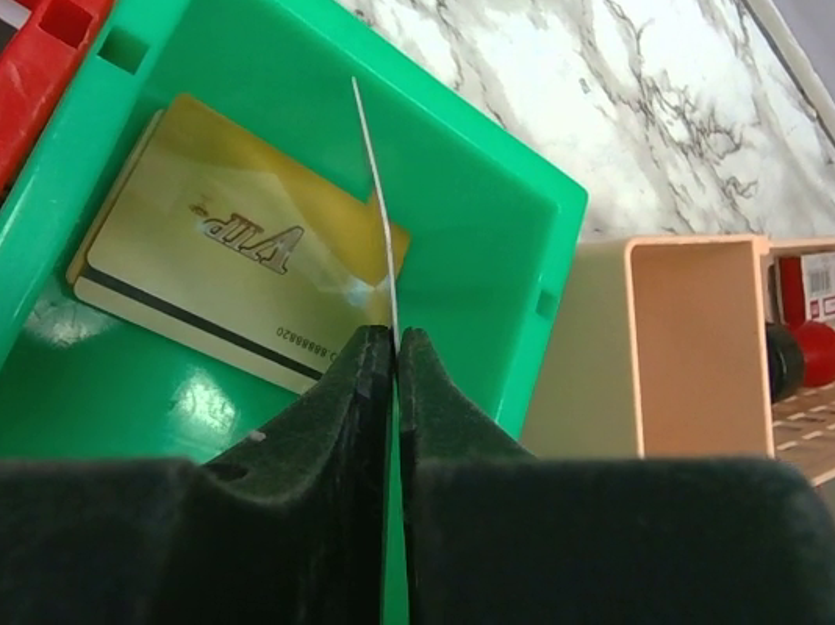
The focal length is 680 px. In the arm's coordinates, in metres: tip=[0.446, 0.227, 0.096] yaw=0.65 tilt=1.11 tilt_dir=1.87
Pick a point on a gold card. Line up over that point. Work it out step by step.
Gold card: pixel (233, 253)
Spot straight below the gripper: (284, 341)
Offset right in the picture ≈ -0.016 m
Offset up in the picture ≈ 0.024 m
Picture right, in the arm's axes = (cos(yaw), sin(yaw)) = (cos(0.65), sin(0.65)) = (0.796, 0.605)
Picture up, in the arm's axes = (-sin(yaw), cos(yaw)) = (-0.605, 0.796)
Move = offset right × picture right + offset up × picture up = -0.016 × (0.796, 0.605) + 0.024 × (-0.605, 0.796) = (-0.027, 0.009) m
Goal = tip + move = (0.446, 0.227) + (-0.027, 0.009) = (0.419, 0.236) m
Distance to move = √((-0.027)² + 0.009²) = 0.028 m
Already lined up (within 0.02 m)? 0.028 ≥ 0.02, so no
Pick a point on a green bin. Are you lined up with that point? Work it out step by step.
Green bin: pixel (41, 382)
Spot straight below the gripper: (284, 341)
Offset right in the picture ≈ -0.061 m
Offset up in the picture ≈ -0.010 m
Picture right, in the arm's axes = (cos(yaw), sin(yaw)) = (cos(0.65), sin(0.65)) = (0.796, 0.605)
Picture up, in the arm's axes = (-sin(yaw), cos(yaw)) = (-0.605, 0.796)
Move = offset right × picture right + offset up × picture up = -0.061 × (0.796, 0.605) + (-0.010) × (-0.605, 0.796) = (-0.043, -0.045) m
Goal = tip + move = (0.446, 0.227) + (-0.043, -0.045) = (0.403, 0.182) m
Distance to move = √((-0.043)² + (-0.045)²) = 0.062 m
Lined up (within 0.02 m)? 0.062 ≥ 0.02, so no
